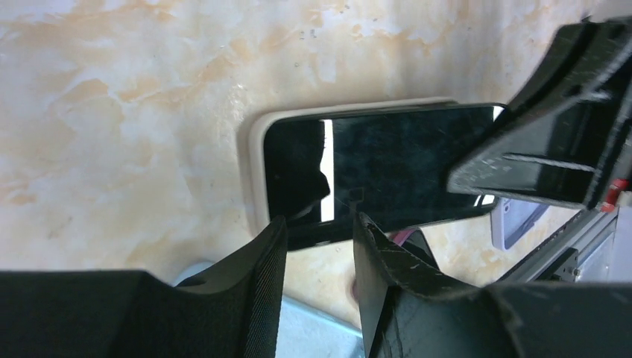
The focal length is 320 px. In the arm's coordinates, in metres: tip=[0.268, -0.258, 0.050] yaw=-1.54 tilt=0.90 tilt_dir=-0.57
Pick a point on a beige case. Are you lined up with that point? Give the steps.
Beige case: at (259, 127)
Going straight down, the gripper lands at: (296, 210)
Error right in the image ~ -0.017 m
Error up in the image ~ 0.043 m
Image right, in the arm's axes = (cos(yaw), sin(yaw)) = (cos(-1.54), sin(-1.54)) = (0.031, -1.000)
Image up, in the arm's axes = (-sin(yaw), cos(yaw)) = (1.000, 0.031)
Move = error right * image right + error up * image up = -0.017 * (0.031, -1.000) + 0.043 * (1.000, 0.031) = (0.042, 0.018) m
New position = tip + move = (0.268, -0.258) + (0.042, 0.018) = (0.310, -0.240) m
Distance to move = sqrt(0.042**2 + 0.018**2) = 0.046 m
Lined up (within 0.02 m)? 0.046 >= 0.02, so no
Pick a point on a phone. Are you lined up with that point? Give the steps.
Phone: at (345, 159)
Going straight down, the gripper lands at: (296, 210)
Error right in the image ~ 0.024 m
Error up in the image ~ 0.026 m
Image right, in the arm's axes = (cos(yaw), sin(yaw)) = (cos(-1.54), sin(-1.54)) = (0.031, -1.000)
Image up, in the arm's axes = (-sin(yaw), cos(yaw)) = (1.000, 0.031)
Move = error right * image right + error up * image up = 0.024 * (0.031, -1.000) + 0.026 * (1.000, 0.031) = (0.027, -0.023) m
New position = tip + move = (0.268, -0.258) + (0.027, -0.023) = (0.295, -0.281) m
Distance to move = sqrt(0.027**2 + (-0.023)**2) = 0.035 m
Lined up (within 0.02 m)? 0.035 >= 0.02, so no
